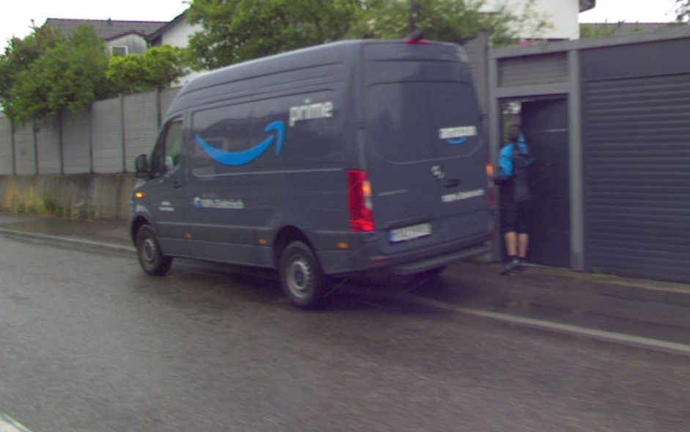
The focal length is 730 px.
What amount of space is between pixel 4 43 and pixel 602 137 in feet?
63.5

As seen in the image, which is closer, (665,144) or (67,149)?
(665,144)

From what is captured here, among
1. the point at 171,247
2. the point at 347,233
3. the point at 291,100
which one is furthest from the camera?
the point at 171,247

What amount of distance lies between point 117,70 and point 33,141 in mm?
5810

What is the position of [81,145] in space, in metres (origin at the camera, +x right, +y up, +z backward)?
(-6.71, 1.81, -20.24)

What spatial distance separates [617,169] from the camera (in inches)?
313

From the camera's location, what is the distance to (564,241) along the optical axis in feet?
28.5

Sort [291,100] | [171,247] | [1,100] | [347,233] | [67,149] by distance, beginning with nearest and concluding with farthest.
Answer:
1. [347,233]
2. [291,100]
3. [171,247]
4. [67,149]
5. [1,100]

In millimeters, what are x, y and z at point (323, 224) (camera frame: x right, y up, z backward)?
(-192, -74, -7227)

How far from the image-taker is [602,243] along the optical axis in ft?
27.0

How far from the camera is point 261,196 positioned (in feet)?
26.2

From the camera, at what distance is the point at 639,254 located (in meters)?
7.84

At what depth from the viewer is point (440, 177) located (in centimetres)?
729

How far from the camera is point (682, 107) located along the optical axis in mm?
7293

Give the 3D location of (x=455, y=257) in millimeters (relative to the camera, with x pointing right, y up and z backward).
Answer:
(1097, -403, -7209)

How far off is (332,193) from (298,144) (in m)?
0.76

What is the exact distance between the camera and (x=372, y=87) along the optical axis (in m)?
6.89

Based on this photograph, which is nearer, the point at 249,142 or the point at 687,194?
the point at 687,194

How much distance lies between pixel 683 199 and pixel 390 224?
320 centimetres

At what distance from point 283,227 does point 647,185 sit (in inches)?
157

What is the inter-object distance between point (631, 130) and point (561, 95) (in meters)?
0.98

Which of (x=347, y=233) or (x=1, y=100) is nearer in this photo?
(x=347, y=233)

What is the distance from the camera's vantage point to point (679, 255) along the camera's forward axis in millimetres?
7514
